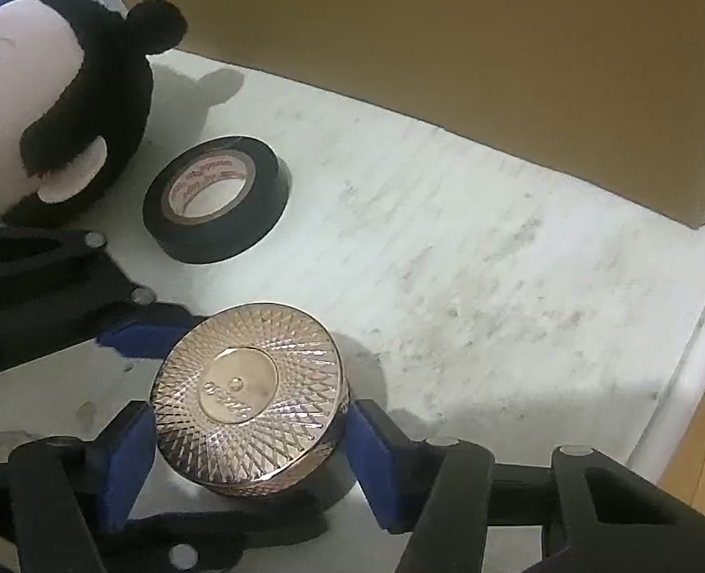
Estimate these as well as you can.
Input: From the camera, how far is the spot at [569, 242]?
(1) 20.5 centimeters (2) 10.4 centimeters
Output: (1) 20.5 centimeters
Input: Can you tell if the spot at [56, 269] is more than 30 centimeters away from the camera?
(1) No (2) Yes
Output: (1) No
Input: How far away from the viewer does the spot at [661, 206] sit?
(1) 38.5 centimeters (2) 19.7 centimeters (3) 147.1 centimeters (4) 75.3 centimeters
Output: (2) 19.7 centimeters
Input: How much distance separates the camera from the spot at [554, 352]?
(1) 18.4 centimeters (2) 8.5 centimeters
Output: (1) 18.4 centimeters
